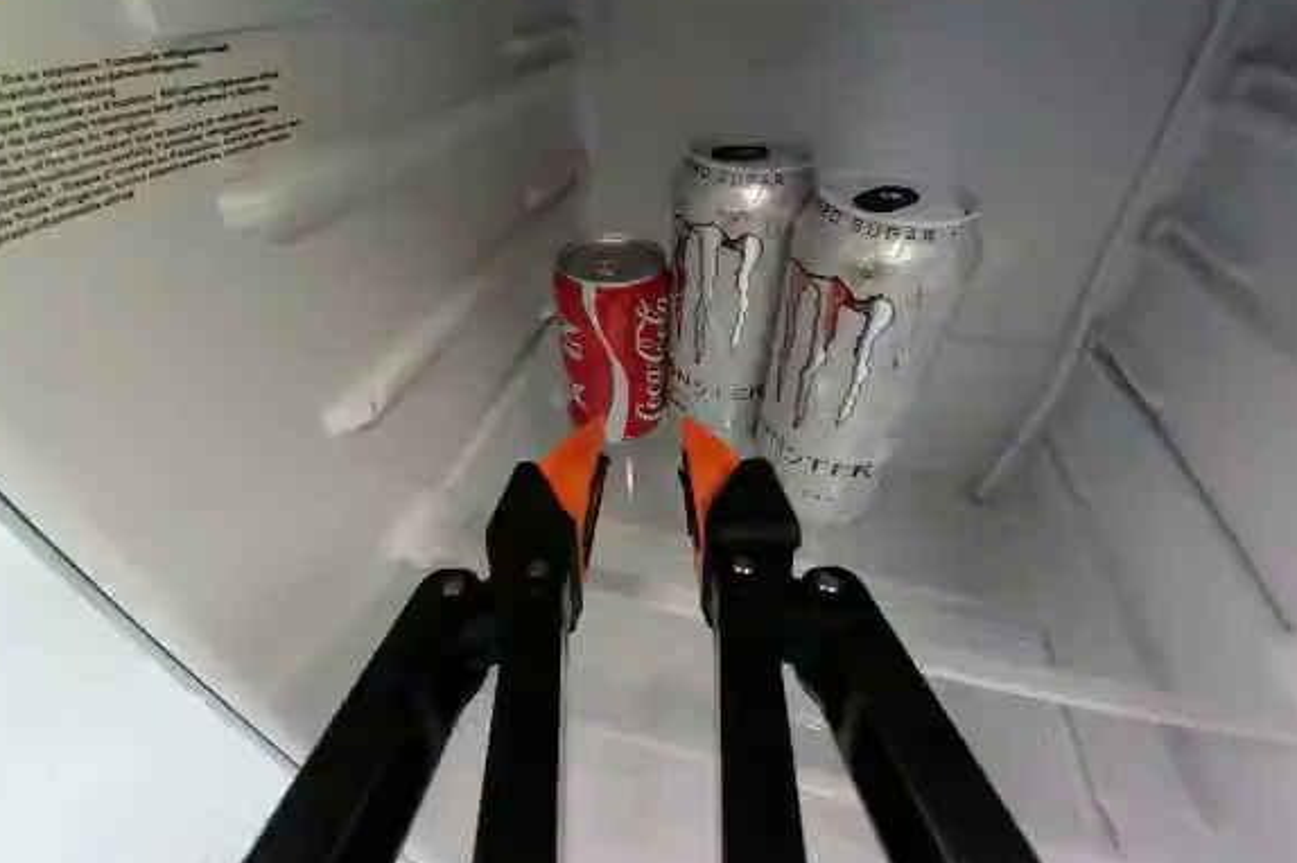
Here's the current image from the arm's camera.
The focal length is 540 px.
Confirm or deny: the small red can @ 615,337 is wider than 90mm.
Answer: no
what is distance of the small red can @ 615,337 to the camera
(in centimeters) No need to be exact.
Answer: 26cm
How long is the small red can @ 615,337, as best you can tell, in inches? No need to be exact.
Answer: 4in
